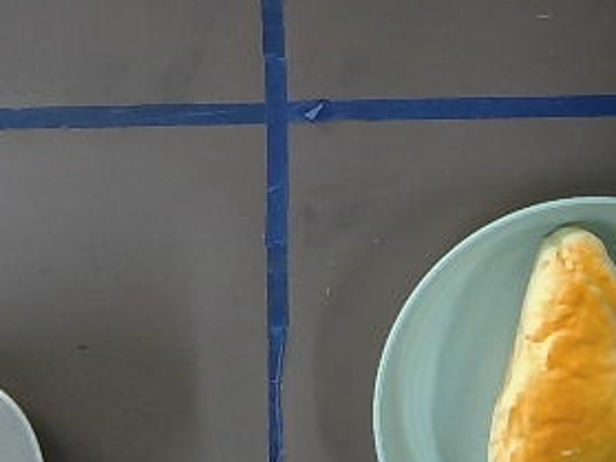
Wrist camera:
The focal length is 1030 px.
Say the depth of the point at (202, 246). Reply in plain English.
About 48.4 cm.
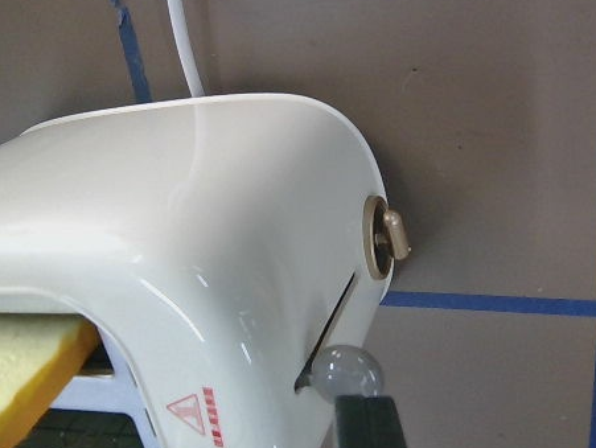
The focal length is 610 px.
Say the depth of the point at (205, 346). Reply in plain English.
About 18.5 cm.
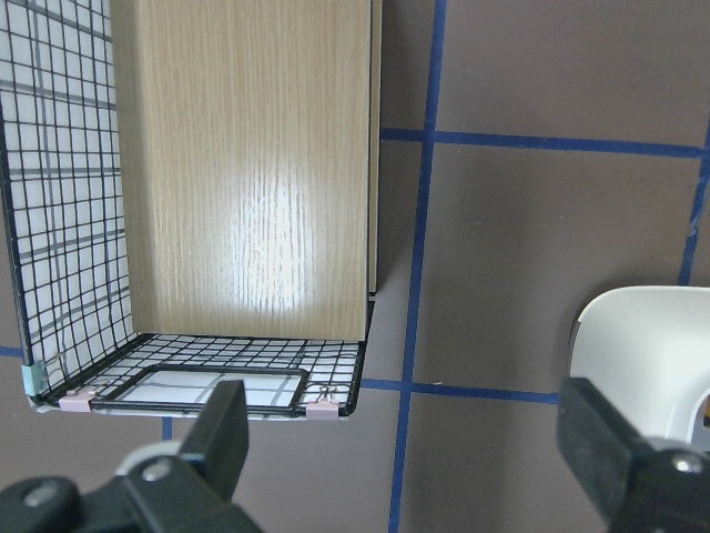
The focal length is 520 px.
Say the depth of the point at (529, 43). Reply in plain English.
About 43.5 cm.
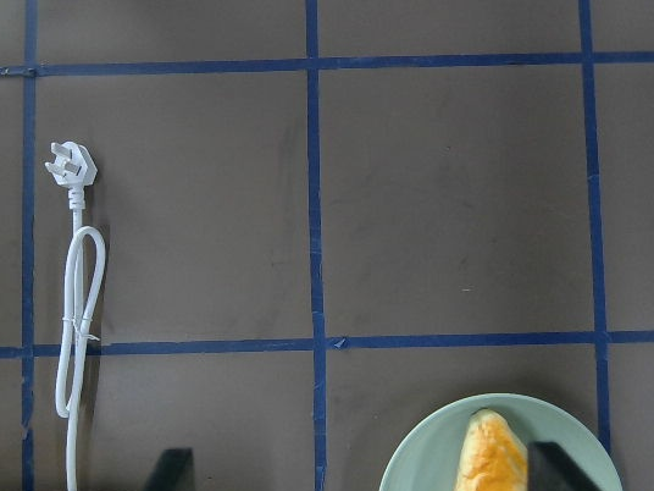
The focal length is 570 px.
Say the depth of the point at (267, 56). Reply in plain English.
About 49.3 cm.
